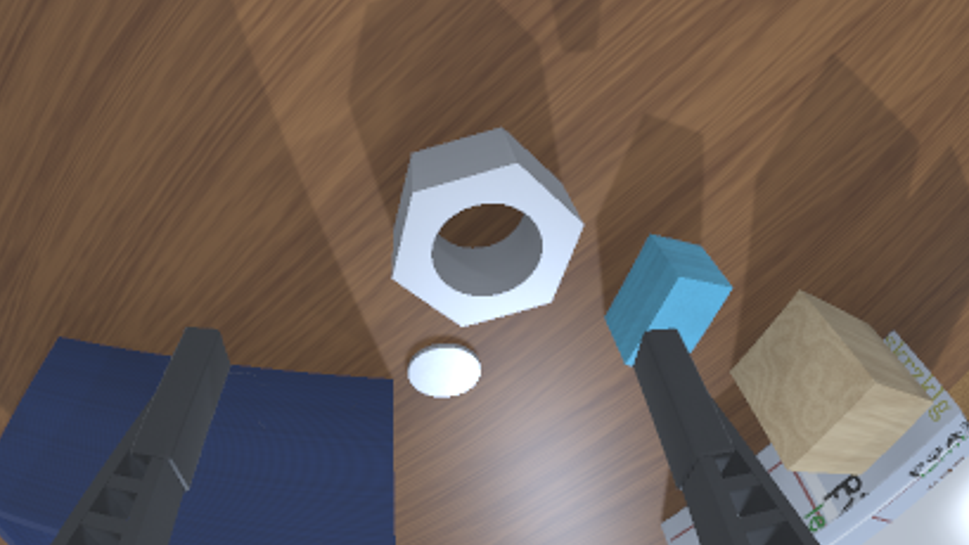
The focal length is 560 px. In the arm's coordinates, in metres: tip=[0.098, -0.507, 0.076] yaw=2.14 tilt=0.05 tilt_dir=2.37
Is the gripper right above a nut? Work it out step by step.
Nut: at (493, 266)
Spot straight below the gripper: (425, 264)
Gap right in the image ≈ 0.017 m
Gap up in the image ≈ 0.006 m
Image right, in the arm's axes = (cos(yaw), sin(yaw)) = (cos(2.14), sin(2.14)) = (-0.539, 0.842)
Image up, in the arm's axes = (-sin(yaw), cos(yaw)) = (-0.842, -0.539)
Move = gap right × image right + gap up × image up = 0.017 × (-0.539, 0.842) + 0.006 × (-0.842, -0.539) = (-0.014, 0.011) m
Goal = tip + move = (0.098, -0.507) + (-0.014, 0.011) = (0.084, -0.496) m
Distance to move = √((-0.014)² + 0.011²) = 0.018 m
Lined up (within 0.02 m)? 0.018 < 0.02, so yes
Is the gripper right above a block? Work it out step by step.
Block: at (666, 295)
Spot straight below the gripper: (425, 264)
Gap right in the image ≈ 0.060 m
Gap up in the image ≈ 0.002 m
Image right, in the arm's axes = (cos(yaw), sin(yaw)) = (cos(2.14), sin(2.14)) = (-0.539, 0.842)
Image up, in the arm's axes = (-sin(yaw), cos(yaw)) = (-0.842, -0.539)
Move = gap right × image right + gap up × image up = 0.060 × (-0.539, 0.842) + 0.002 × (-0.842, -0.539) = (-0.034, 0.049) m
Goal = tip + move = (0.098, -0.507) + (-0.034, 0.049) = (0.064, -0.458) m
Distance to move = √((-0.034)² + 0.049²) = 0.060 m
Lined up (within 0.02 m)? 0.060 ≥ 0.02, so no
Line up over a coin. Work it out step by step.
Coin: at (444, 370)
Spot straight below the gripper: (425, 264)
Gap right in the image ≈ 0.006 m
Gap up in the image ≈ -0.039 m
Image right, in the arm's axes = (cos(yaw), sin(yaw)) = (cos(2.14), sin(2.14)) = (-0.539, 0.842)
Image up, in the arm's axes = (-sin(yaw), cos(yaw)) = (-0.842, -0.539)
Move = gap right × image right + gap up × image up = 0.006 × (-0.539, 0.842) + (-0.039) × (-0.842, -0.539) = (0.030, 0.026) m
Goal = tip + move = (0.098, -0.507) + (0.030, 0.026) = (0.128, -0.481) m
Distance to move = √(0.030² + 0.026²) = 0.040 m
Lined up before the move (within 0.02 m)? 0.040 ≥ 0.02, so no
